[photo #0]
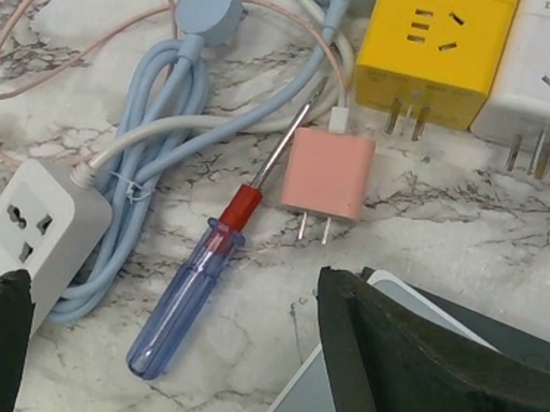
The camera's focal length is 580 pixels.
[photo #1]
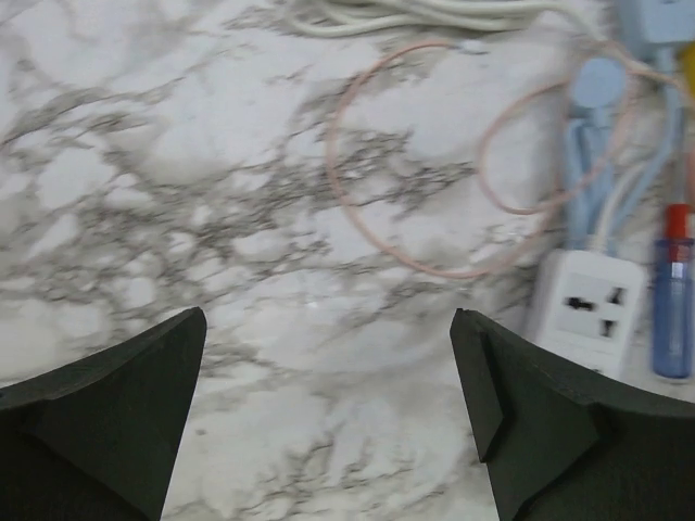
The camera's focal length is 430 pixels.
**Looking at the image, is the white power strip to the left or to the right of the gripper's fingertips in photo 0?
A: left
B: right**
A

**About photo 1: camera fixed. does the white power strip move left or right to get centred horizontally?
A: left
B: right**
A

